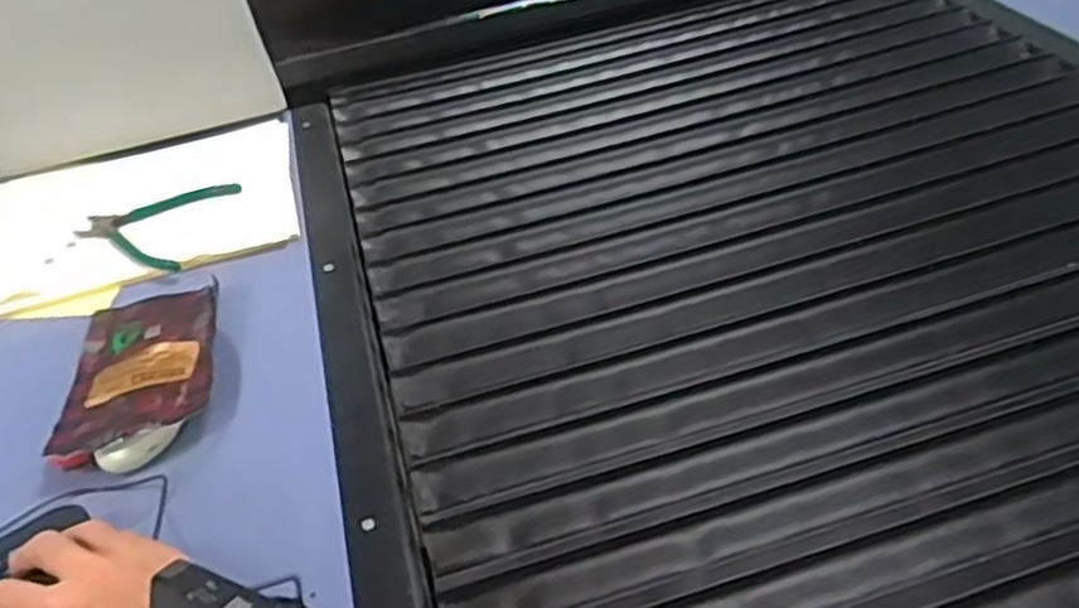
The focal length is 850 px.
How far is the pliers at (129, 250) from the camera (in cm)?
79.6
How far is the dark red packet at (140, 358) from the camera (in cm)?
66.1
